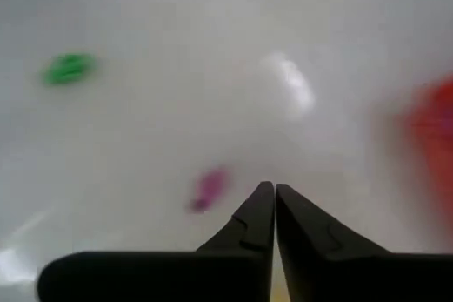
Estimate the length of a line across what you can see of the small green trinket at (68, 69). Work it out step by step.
Actual size ≈ 2.3 cm
Edge pixels: (67, 54), (70, 81)
Apparent size = √((70 − 67)² + (81 − 54)²) = 27 px
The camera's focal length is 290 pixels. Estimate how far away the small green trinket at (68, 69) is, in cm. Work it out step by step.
Depth = focal length × actual size / apparent size = 290 × 2.3 / 27 = 24.7 cm
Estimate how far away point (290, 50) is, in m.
0.21
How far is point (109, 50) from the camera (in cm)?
22.4
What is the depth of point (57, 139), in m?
0.22
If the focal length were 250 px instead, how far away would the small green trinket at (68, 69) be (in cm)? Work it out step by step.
Depth = focal length × actual size / apparent size = 250 × 2.3 / 27 = 21.3 cm
